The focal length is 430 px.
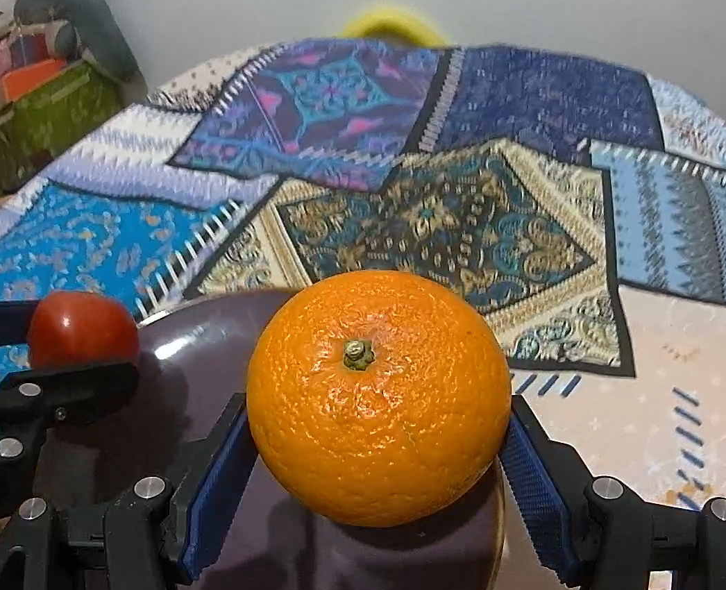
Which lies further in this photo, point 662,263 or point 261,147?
point 261,147

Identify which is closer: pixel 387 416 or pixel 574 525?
pixel 574 525

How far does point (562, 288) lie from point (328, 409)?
0.589 feet

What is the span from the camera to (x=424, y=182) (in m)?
0.276

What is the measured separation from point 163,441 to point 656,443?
20.6 centimetres

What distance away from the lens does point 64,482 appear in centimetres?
13.8

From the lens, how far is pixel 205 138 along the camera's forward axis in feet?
1.141

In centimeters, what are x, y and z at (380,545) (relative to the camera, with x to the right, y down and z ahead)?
(0.6, 8.5, 12.8)

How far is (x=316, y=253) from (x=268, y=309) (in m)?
0.075

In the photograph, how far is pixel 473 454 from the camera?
88 mm

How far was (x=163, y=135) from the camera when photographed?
1.183 ft

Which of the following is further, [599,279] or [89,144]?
[89,144]

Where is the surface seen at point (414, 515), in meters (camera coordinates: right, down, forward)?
(0.011, 0.050, 0.088)

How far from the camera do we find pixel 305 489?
0.286 ft

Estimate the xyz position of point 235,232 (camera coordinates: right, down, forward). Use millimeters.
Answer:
(-82, -40, 268)

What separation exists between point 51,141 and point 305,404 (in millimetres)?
1449

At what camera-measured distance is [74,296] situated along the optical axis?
13.5 centimetres

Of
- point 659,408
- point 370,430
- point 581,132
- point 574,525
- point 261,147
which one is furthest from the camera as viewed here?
point 261,147

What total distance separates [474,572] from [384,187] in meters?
0.246

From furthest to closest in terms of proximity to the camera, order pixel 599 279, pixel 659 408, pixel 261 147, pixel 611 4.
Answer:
1. pixel 611 4
2. pixel 261 147
3. pixel 599 279
4. pixel 659 408

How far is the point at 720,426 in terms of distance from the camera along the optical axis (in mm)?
133

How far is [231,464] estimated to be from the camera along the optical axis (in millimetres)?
89

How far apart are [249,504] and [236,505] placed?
0.209ft
